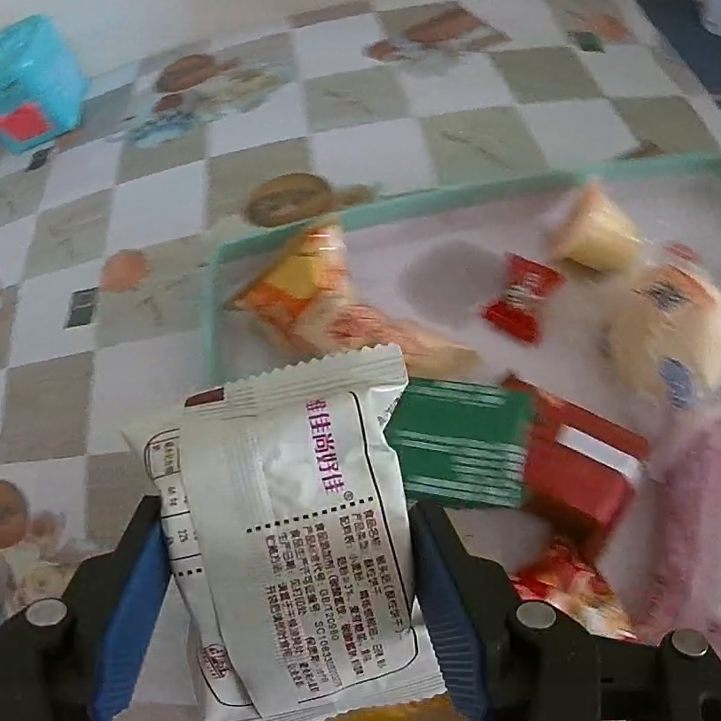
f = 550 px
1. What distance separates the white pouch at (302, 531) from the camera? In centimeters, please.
approximately 10.4 centimeters
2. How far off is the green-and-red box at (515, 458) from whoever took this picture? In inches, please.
approximately 6.7 inches
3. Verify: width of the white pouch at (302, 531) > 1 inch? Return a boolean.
true
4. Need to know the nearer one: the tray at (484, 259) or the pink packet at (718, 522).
the pink packet
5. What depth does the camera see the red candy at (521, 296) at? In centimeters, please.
approximately 22.6 centimeters
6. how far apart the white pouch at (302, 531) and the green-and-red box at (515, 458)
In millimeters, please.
approximately 100 millimeters
